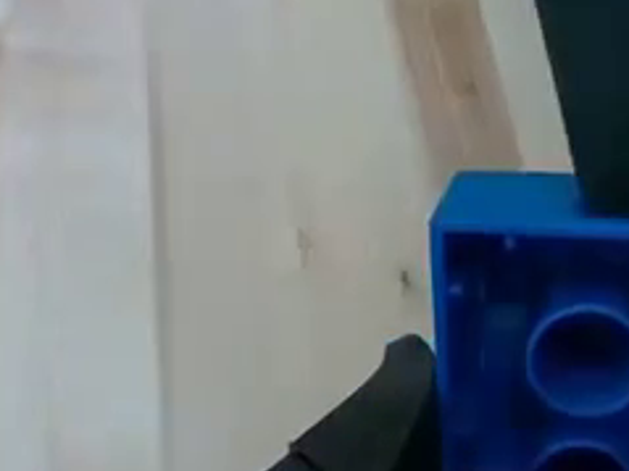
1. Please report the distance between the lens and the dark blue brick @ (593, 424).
8.1 cm.
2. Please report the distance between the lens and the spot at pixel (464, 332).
8.2 cm.
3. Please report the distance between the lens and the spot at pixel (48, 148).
28.0 cm.
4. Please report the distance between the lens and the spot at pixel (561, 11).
7.6 cm.
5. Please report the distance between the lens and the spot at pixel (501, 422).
8.3 cm.
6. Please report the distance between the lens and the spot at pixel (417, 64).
33.3 cm.
